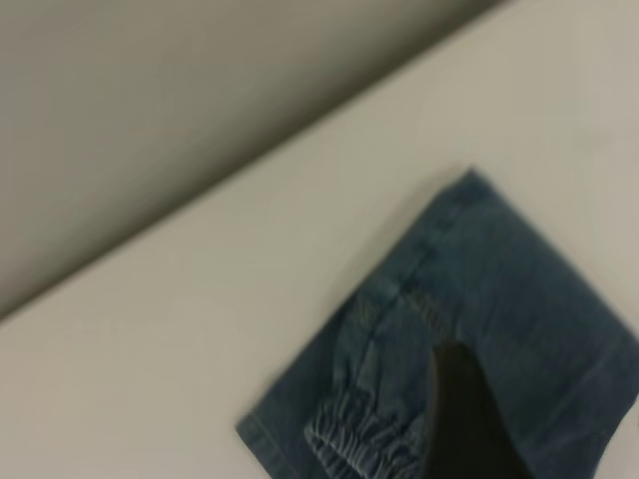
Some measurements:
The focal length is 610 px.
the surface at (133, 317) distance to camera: 474 mm.
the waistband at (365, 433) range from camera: 414 mm.
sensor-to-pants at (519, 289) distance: 412 mm.
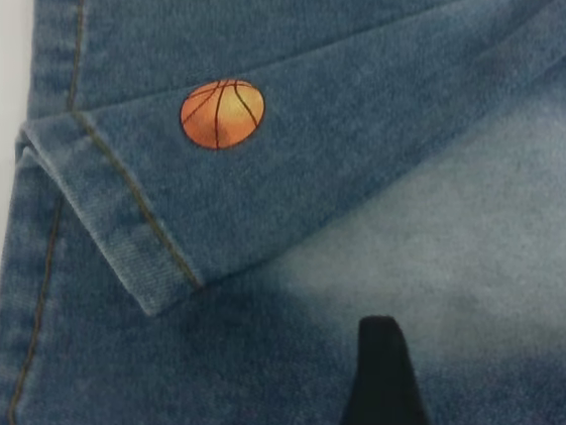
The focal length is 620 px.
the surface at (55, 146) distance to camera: 191 mm.
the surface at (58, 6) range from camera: 221 mm.
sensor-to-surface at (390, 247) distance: 173 mm.
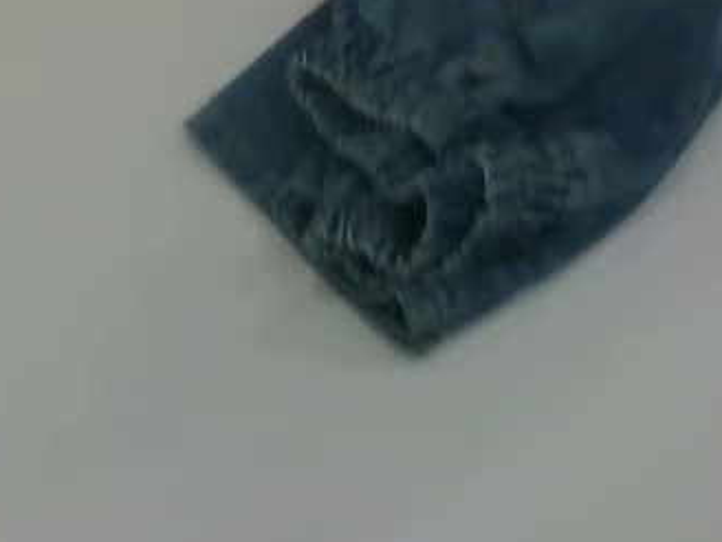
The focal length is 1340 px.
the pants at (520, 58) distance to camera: 628 mm.
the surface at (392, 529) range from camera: 546 mm.
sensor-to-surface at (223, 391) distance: 592 mm.
